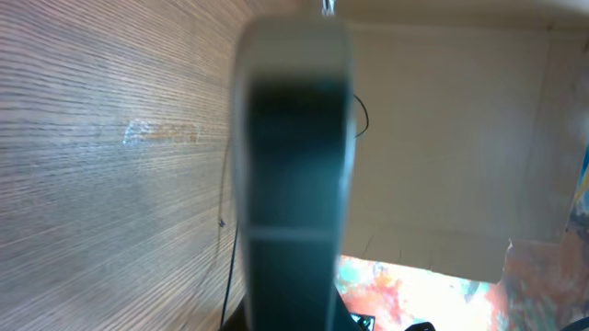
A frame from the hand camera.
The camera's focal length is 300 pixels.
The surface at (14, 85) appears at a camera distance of 0.129 m.
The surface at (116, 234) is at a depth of 0.198 m.
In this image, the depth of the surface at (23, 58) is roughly 0.131 m.
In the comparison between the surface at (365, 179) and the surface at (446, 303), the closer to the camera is the surface at (365, 179).
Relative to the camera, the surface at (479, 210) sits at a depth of 0.899 m.
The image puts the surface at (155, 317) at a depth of 0.256 m.
